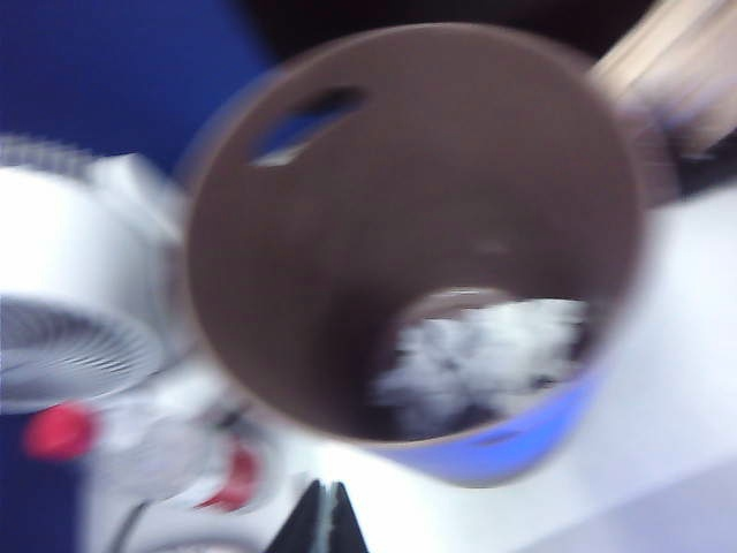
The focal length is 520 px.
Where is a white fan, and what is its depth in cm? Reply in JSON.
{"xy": [90, 325], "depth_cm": 37.4}
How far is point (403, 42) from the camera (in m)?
0.253
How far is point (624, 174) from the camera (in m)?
0.200
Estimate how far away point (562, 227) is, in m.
0.291
